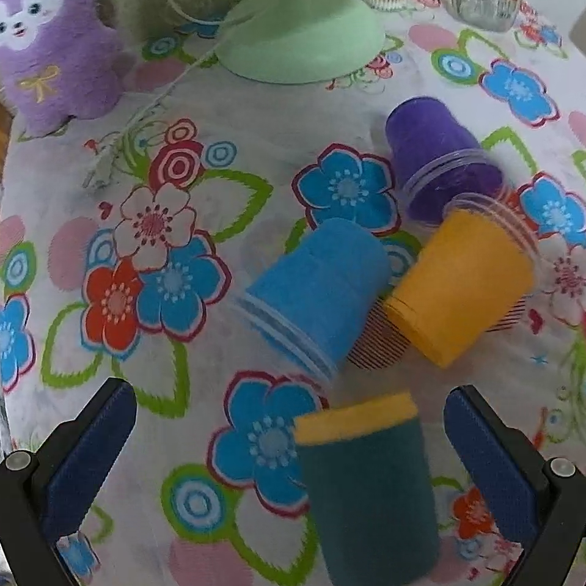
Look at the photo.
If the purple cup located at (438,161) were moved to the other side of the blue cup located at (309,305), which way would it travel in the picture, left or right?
left
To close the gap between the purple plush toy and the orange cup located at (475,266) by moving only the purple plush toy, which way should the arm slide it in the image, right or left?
right
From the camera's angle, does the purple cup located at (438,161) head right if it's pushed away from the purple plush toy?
yes
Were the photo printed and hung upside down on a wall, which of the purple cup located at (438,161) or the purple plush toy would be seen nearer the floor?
the purple plush toy
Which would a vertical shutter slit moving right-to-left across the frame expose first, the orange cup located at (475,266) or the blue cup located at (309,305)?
the orange cup
